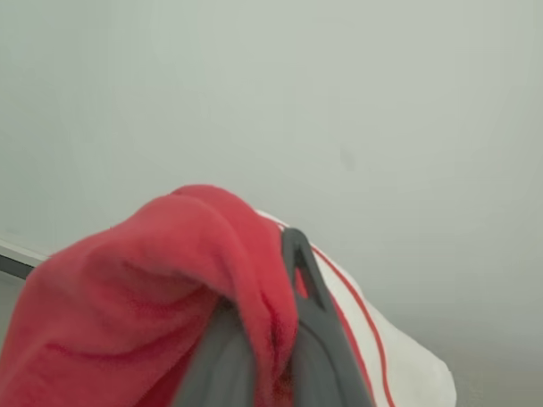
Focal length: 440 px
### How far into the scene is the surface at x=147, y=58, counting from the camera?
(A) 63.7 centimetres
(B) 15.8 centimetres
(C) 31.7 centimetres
A

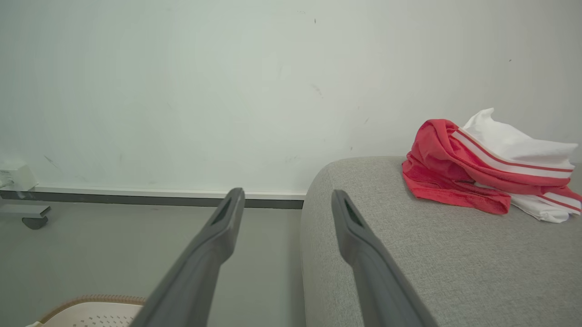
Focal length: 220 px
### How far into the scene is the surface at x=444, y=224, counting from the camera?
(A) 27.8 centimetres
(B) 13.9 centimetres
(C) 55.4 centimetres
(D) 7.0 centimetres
A

